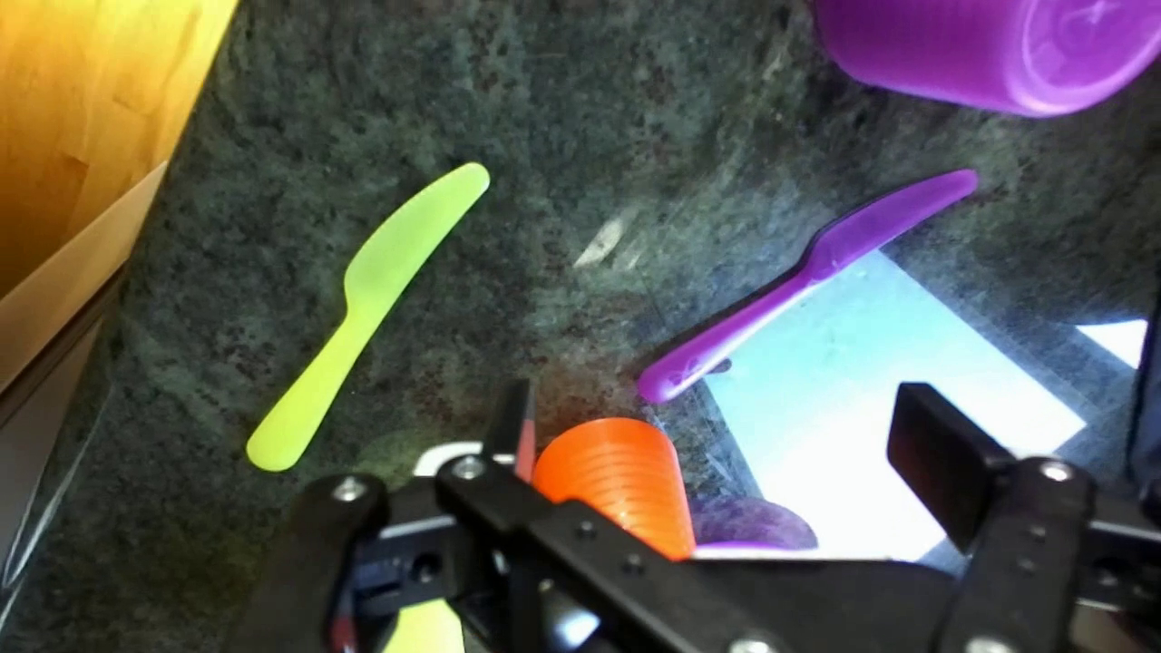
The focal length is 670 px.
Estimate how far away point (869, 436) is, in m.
0.368
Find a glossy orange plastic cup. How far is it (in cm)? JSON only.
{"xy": [606, 465], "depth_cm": 30.8}
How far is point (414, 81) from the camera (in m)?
0.233
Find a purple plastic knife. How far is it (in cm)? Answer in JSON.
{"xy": [856, 234], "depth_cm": 29.2}
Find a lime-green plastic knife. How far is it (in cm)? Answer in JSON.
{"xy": [393, 255], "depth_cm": 26.4}
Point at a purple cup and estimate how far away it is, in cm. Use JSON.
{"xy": [1029, 57], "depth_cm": 17.3}
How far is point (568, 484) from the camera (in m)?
0.309
